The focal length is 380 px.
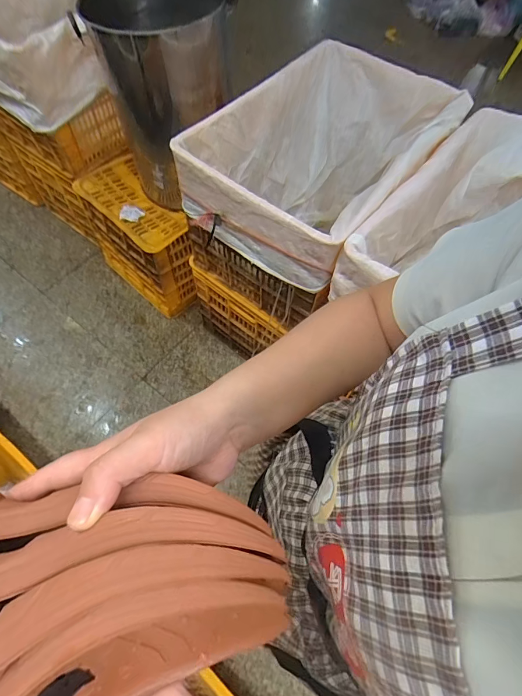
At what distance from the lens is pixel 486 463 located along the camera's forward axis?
16.1 cm

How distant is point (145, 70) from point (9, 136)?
2.884 feet

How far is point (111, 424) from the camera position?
1378mm

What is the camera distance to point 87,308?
5.356 feet

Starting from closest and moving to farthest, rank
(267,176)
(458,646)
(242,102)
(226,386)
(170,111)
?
(458,646)
(226,386)
(242,102)
(170,111)
(267,176)

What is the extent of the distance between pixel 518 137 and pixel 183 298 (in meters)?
1.196

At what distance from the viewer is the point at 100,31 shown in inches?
38.95

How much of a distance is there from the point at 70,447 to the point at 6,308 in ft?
2.416

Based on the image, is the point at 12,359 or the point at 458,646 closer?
the point at 458,646

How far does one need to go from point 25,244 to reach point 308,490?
77.24 inches

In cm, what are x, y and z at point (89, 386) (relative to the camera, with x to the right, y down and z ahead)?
(-65.9, 14.9, 144.7)

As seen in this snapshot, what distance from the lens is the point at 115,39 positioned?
101.3 centimetres

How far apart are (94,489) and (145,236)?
1.217m

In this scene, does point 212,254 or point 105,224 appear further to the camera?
point 105,224

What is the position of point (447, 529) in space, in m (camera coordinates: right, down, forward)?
(0.080, 0.078, 0.162)

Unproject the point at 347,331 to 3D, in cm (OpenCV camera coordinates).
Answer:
(7.4, -1.4, 32.2)

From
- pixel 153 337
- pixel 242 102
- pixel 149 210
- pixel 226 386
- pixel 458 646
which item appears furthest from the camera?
pixel 153 337

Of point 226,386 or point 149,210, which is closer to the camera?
point 226,386

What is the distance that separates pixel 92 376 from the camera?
4.813ft

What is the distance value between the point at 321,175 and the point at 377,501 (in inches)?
47.08

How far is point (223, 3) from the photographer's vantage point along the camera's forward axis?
3.504 ft

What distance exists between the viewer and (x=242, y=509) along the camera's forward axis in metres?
0.216

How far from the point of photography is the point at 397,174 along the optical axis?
0.837 metres
